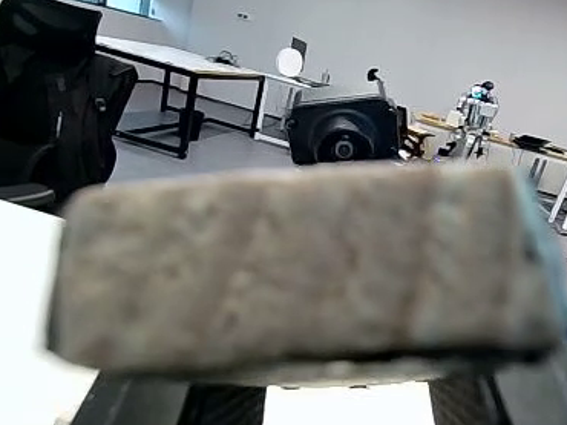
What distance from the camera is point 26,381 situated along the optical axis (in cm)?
41.1

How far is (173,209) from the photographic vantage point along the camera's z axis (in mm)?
55

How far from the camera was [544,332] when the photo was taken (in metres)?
0.048

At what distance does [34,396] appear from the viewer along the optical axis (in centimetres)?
39.9

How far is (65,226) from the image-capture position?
0.192ft

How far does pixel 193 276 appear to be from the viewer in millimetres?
53

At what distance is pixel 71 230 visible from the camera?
58 mm

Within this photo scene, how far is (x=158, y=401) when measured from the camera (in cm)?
6.2

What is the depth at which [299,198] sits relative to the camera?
0.168 ft
